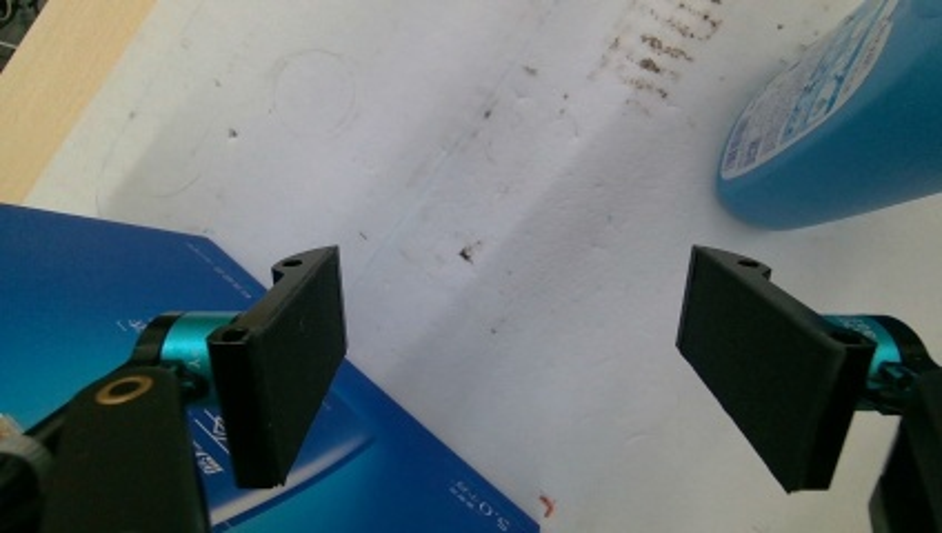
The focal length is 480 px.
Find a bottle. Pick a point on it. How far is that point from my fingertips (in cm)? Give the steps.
Where the fingertips would meet: pixel (512, 298), depth ≈ 11.4 cm
Bottle: pixel (832, 154), depth ≈ 14.9 cm
Forward = object depth − fingertip depth = 14.9 − 11.4 = 3.5 cm
Right of the fingertips ≈ 10.3 cm
Down from the fingertips ≈ -4.2 cm
Distance = √(forward² + right² + down²) = √(3.5² + 10.3² + (-4.2)²) = 11.7 cm
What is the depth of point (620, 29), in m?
0.249
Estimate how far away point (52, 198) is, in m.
0.298
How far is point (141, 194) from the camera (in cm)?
28.8
